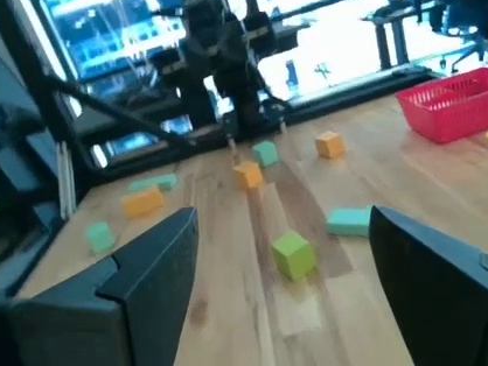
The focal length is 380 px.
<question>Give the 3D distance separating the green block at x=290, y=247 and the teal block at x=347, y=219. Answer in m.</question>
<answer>0.079 m</answer>
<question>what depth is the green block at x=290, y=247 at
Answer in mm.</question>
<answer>363 mm</answer>
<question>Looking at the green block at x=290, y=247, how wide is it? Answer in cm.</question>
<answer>3.8 cm</answer>
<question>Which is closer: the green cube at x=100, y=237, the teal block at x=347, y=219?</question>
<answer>the teal block</answer>
